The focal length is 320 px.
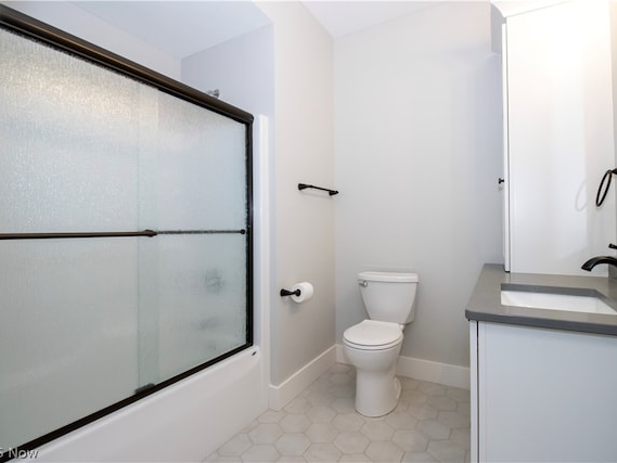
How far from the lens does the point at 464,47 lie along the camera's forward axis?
2.08 metres

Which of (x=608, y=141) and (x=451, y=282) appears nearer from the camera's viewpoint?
(x=608, y=141)

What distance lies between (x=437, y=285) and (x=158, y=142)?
1.87 m

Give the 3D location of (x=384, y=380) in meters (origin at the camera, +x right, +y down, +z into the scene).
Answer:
(0.43, 0.84, 1.81)

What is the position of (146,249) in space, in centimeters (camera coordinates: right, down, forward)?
(-69, 8, 141)

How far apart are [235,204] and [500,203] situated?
161 cm

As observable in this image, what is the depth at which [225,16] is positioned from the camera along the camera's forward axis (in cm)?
188

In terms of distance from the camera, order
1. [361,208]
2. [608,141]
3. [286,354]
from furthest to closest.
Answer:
[361,208] → [286,354] → [608,141]

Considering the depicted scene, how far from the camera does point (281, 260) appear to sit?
6.44 feet

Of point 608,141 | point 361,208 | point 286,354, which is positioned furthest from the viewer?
point 361,208

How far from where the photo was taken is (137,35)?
7.04 feet

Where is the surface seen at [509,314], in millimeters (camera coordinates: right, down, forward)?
(538, 224, 845)

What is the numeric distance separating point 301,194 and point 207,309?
931 millimetres

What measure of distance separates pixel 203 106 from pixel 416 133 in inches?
55.8

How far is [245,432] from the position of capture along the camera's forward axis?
1691mm

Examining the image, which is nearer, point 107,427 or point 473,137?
point 107,427

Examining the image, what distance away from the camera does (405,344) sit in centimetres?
229

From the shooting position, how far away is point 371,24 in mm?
2363

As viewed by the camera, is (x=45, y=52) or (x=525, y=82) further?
(x=525, y=82)

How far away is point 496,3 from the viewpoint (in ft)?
5.25

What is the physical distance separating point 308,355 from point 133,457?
1168 mm

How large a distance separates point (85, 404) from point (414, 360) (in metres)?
1.90

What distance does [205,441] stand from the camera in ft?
4.95
